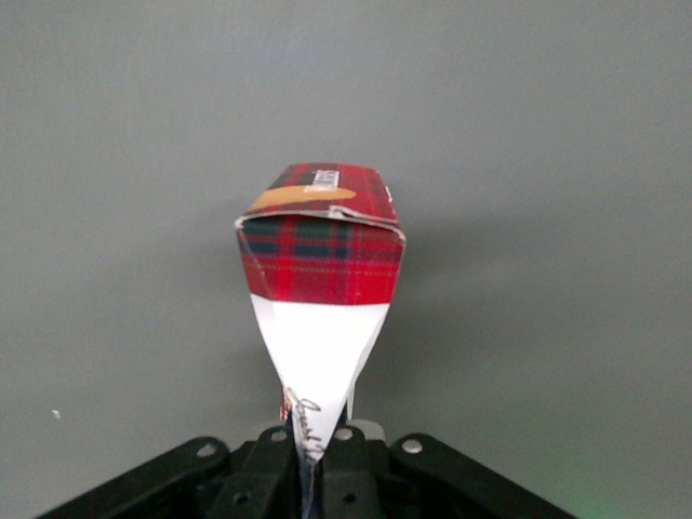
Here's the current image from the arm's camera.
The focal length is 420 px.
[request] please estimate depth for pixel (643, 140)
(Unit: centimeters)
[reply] 24.4
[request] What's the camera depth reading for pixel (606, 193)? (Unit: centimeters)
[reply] 25.3
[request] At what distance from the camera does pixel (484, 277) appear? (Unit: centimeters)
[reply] 26.5
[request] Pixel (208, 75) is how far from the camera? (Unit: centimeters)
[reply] 21.9
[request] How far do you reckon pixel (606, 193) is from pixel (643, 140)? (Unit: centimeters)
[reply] 3.5
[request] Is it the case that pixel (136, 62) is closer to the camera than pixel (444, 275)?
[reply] Yes.
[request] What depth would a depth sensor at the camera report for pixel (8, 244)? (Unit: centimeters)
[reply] 24.0
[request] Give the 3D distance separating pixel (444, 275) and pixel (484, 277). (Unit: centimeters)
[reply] 2.6
